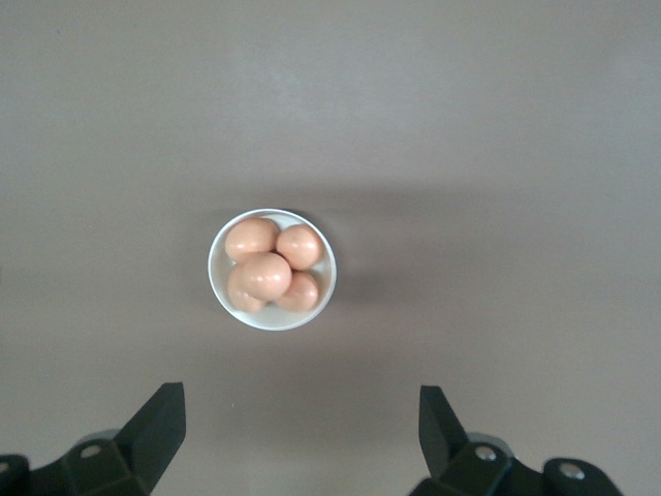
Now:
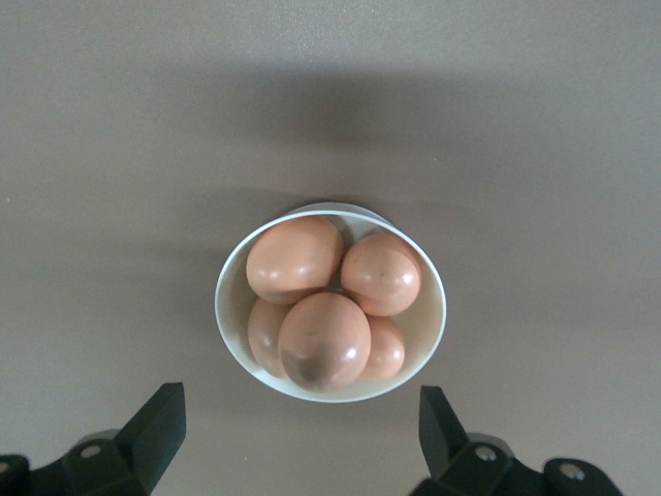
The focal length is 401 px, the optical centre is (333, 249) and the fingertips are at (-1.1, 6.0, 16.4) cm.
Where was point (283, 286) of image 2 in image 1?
[244, 252]
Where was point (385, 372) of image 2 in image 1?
[306, 304]
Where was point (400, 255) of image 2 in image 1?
[306, 232]
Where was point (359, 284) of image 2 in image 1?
[285, 248]
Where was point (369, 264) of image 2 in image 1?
[289, 236]
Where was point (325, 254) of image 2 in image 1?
[266, 234]
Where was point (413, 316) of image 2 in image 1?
[322, 272]
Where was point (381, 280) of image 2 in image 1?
[295, 245]
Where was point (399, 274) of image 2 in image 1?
[305, 241]
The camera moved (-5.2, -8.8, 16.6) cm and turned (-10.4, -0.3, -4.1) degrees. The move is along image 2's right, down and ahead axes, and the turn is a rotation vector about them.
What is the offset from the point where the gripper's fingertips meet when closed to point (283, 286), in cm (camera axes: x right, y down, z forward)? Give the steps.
Match in image 1: (244, 252)
Lens distortion: small
Corrected for the turn = (244, 252) rotated by (10.4, 0.3, 4.1) degrees = (247, 172)
Shift in y = 172 - 286 = -114 px
Pixels from centre = 172 - 249 = -77 px
Depth = (focal length * move down - pixels from centre * move ahead) / shift = (401 * (-8.8) - (-77) * 16.6) / (-114) = (-3528.8 - (-1278.2)) / (-114) = -2250.6 / (-114) = 19.7 cm
Right of the camera = (x - centre x) * depth / focal length = (283 - 333) * 19.7 / 401 = -2.5 cm
Down from the camera = (y - centre y) * depth / focal length = (286 - 249) * 19.7 / 401 = 1.8 cm
Offset = (right, down, depth) - fingertips = (-2.5, 1.8, 19.7) - (-1.1, 6.0, 16.4) = (-1.4, -4.2, 3.3) cm
Between the fingers? no
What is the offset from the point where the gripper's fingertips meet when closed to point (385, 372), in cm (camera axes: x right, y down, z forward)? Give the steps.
Match in image 1: (306, 304)
Lens distortion: small
Corrected for the turn = (306, 304) rotated by (10.4, 0.3, 4.1) degrees = (307, 229)
Shift in y = 229 - 372 = -143 px
Pixels from centre = 229 - 249 = -20 px
Depth = (focal length * move down - pixels from centre * move ahead) / shift = (401 * (-8.8) - (-20) * 16.6) / (-143) = (-3528.8 - (-332)) / (-143) = -3196.8 / (-143) = 22.4 cm
Right of the camera = (x - centre x) * depth / focal length = (385 - 333) * 22.4 / 401 = 2.9 cm
Down from the camera = (y - centre y) * depth / focal length = (372 - 249) * 22.4 / 401 = 6.9 cm
Offset = (right, down, depth) - fingertips = (2.9, 6.9, 22.4) - (-1.1, 6.0, 16.4) = (4.0, 0.9, 6.0) cm
Between the fingers? no
